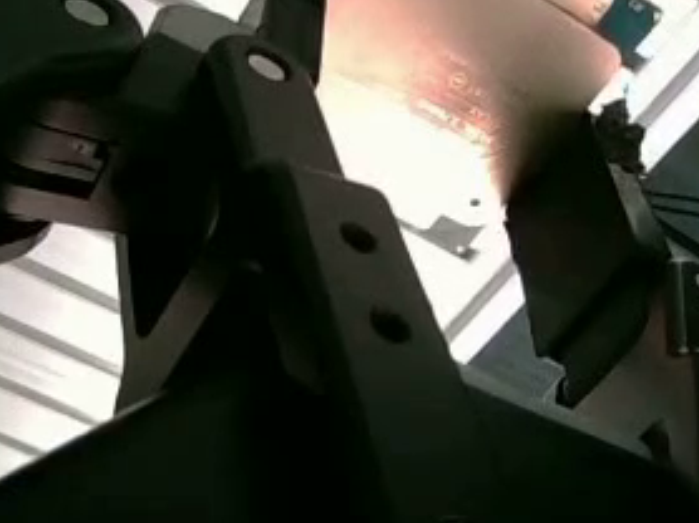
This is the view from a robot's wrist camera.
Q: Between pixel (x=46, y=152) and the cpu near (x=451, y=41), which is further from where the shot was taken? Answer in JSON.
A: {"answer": "cpu near (x=451, y=41)"}
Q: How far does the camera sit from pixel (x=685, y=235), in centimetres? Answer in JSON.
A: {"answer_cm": 131.0}
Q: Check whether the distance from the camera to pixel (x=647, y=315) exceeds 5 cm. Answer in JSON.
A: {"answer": true}
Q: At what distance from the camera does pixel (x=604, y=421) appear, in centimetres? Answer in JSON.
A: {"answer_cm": 11.6}
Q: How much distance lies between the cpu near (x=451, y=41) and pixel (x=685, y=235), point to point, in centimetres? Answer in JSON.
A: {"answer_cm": 124.5}
